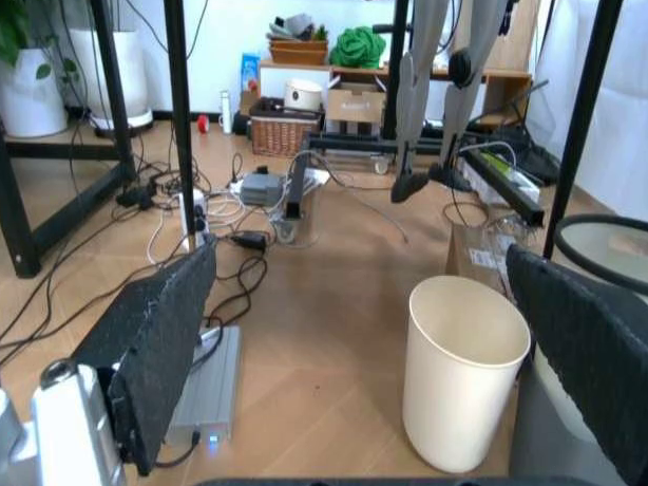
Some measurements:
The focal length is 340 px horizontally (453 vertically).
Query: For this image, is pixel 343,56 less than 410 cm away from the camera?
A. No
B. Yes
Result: B
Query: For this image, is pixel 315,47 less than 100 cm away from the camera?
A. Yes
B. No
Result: B
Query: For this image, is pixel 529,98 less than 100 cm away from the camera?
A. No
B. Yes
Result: A
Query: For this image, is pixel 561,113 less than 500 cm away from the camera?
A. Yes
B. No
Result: A
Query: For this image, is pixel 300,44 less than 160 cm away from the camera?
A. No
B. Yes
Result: A
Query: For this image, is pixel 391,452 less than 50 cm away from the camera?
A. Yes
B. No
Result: B
